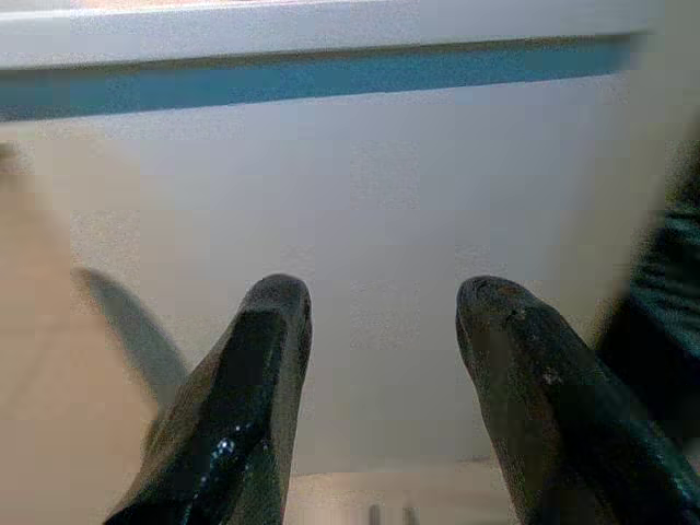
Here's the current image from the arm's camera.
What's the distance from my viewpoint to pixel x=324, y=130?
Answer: 42.4 cm
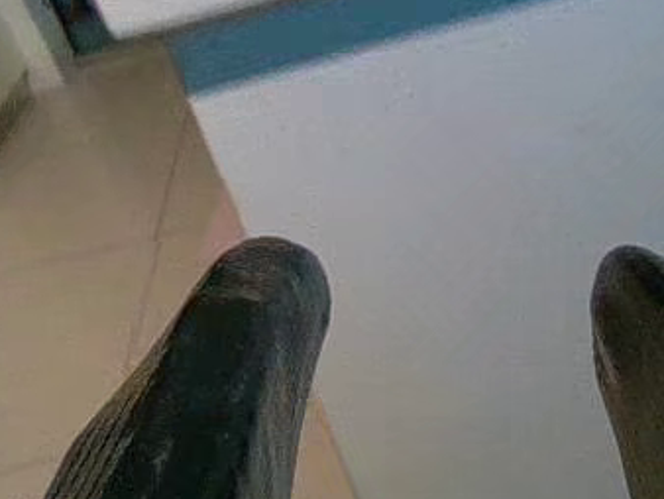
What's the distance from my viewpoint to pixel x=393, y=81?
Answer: 43.0 cm
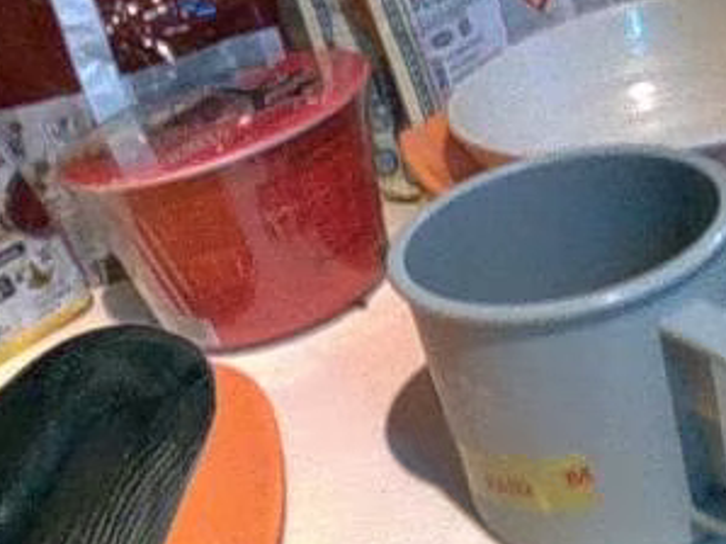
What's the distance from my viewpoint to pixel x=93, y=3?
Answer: 42.8 cm
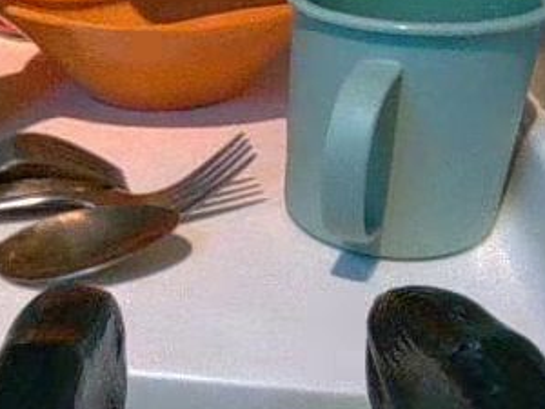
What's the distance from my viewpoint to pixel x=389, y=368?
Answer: 9.6 cm
